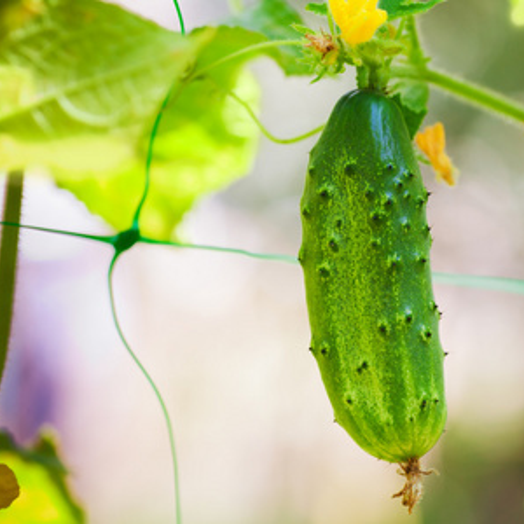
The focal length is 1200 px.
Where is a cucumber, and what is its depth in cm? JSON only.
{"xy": [372, 283], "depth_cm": 27.8}
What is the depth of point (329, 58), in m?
0.289
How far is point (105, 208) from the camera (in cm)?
35.4
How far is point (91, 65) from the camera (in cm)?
26.4
